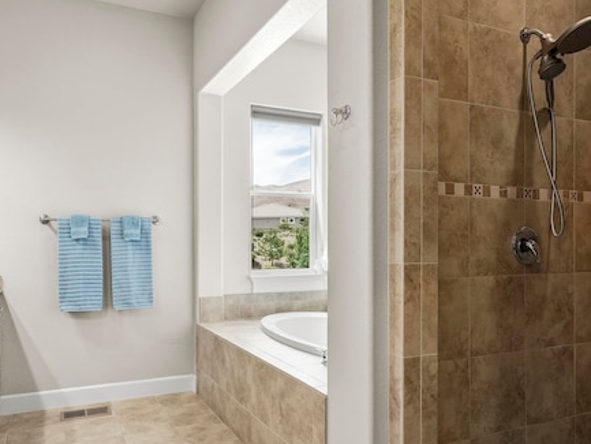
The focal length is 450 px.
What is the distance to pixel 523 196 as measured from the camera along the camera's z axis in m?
2.20

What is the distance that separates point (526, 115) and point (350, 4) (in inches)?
39.3

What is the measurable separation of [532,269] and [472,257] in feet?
1.26

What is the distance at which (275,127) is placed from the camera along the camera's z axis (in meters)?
3.89

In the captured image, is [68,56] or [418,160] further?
[68,56]

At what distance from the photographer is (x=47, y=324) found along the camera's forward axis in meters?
3.07

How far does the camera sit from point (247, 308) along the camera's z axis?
11.8 ft

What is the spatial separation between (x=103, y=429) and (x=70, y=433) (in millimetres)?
197

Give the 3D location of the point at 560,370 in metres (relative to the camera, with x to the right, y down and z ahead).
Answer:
(1.23, 0.70, 2.27)

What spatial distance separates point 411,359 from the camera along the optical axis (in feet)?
5.28

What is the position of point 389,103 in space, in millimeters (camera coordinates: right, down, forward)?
(330, -424, 1683)

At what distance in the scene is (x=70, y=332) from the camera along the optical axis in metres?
3.14

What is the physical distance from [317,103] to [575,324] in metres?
2.52

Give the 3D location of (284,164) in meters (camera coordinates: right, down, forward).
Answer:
(-0.10, -0.49, 3.90)

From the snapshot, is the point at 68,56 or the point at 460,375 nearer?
the point at 460,375

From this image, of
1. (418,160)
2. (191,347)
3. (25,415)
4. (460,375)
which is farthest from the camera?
(191,347)

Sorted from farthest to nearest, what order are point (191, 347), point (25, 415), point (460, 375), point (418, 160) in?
point (191, 347), point (25, 415), point (460, 375), point (418, 160)

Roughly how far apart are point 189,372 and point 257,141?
6.49 feet

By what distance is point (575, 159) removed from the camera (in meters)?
2.39

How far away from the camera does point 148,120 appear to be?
348 centimetres

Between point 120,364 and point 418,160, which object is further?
point 120,364

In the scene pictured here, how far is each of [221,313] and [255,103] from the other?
1727 millimetres

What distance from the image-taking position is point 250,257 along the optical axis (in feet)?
12.0
